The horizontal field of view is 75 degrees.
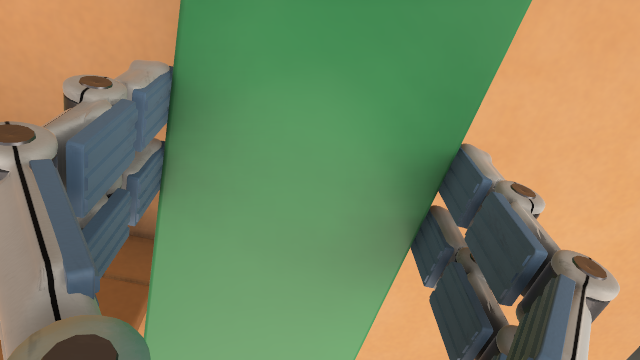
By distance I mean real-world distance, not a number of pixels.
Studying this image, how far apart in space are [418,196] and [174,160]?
0.089 m

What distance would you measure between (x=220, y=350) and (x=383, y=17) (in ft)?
0.530

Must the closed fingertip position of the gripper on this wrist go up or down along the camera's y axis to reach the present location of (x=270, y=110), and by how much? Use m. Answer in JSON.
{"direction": "up", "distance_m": 0.022}

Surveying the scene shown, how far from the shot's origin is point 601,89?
28.6 centimetres

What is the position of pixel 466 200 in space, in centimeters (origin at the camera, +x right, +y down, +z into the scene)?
(4.7, 0.7, 13.5)

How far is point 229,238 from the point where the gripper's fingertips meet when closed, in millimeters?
42

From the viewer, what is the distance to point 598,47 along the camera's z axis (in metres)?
0.272

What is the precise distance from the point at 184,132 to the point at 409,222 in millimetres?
89

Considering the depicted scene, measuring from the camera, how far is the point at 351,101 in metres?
0.137

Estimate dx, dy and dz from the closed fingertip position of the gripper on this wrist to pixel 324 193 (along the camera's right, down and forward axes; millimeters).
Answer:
(7, 6, 6)

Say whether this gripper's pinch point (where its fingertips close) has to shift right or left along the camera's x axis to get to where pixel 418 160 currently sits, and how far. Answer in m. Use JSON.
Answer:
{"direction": "right", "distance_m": 0.040}

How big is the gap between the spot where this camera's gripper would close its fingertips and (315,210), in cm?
1.6

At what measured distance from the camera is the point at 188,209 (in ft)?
0.516

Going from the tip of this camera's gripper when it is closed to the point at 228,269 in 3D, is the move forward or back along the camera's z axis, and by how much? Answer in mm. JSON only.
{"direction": "forward", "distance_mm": 23}

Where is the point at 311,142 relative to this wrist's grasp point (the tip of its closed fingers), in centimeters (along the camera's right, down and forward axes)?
(0.2, -1.2, -0.5)

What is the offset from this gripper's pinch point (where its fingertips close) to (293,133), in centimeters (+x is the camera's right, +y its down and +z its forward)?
(-0.4, -1.5, -0.6)

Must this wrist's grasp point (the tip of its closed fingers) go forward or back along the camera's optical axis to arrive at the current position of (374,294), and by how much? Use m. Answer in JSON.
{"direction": "forward", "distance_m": 0.032}

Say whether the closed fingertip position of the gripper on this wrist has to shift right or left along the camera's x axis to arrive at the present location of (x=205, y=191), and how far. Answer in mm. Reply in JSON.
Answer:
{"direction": "left", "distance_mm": 37}

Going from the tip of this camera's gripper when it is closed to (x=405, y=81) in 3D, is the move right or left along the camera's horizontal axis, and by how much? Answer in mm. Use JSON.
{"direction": "right", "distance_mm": 33}

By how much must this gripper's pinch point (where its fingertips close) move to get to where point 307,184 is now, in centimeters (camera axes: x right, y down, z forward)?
(0.1, 0.3, 0.4)
